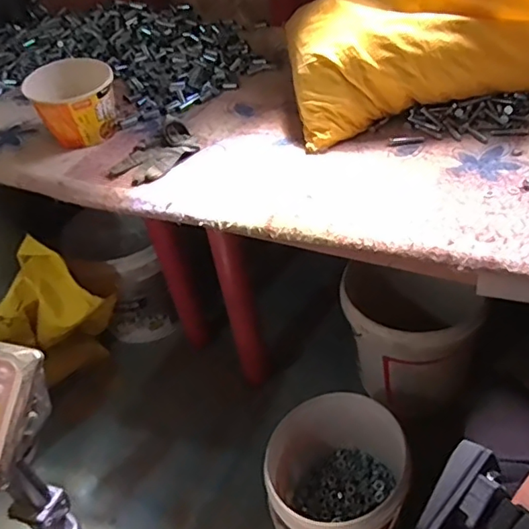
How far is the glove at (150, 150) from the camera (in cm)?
91.1
